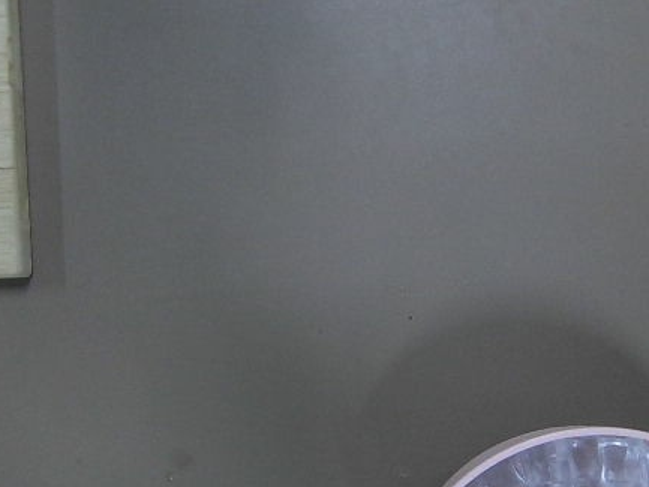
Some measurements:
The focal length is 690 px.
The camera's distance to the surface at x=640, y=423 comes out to 405 mm.
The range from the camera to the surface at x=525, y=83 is 414 mm.
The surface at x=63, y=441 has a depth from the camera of 420 mm.
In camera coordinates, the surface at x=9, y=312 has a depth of 424 mm.
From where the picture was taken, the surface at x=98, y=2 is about 427 mm away.
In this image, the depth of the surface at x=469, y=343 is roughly 411 mm.
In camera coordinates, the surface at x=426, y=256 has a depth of 413 mm.
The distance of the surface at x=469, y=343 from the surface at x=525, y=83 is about 159 mm.
